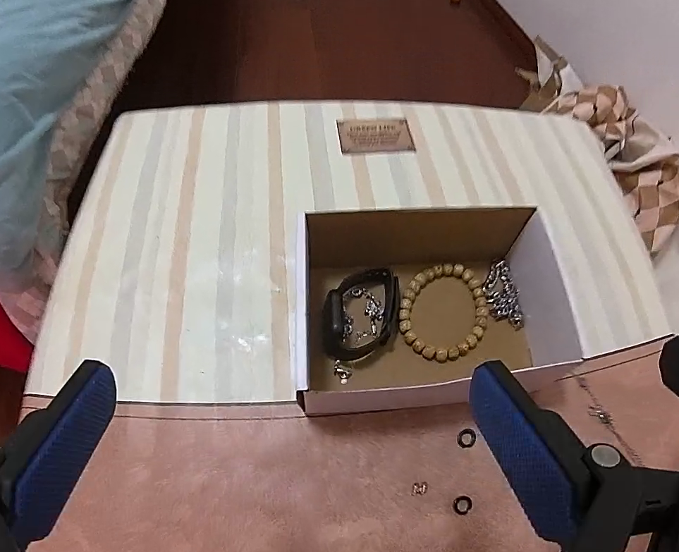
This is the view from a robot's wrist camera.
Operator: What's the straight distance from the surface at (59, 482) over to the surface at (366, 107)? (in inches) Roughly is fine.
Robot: Straight line: 17 inches.
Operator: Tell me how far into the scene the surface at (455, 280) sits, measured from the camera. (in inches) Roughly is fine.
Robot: Around 13 inches.
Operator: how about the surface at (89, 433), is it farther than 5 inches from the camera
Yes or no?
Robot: No
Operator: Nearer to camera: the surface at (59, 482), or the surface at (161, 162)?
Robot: The surface at (59, 482) is nearer the lens.
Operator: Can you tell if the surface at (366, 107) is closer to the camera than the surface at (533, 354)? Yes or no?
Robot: No
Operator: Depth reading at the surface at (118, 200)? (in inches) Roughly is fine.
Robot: About 15 inches from the camera.
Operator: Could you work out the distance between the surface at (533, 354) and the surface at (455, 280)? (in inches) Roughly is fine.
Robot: Somewhere around 3 inches.
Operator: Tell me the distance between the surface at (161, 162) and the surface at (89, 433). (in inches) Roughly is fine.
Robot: Roughly 14 inches.
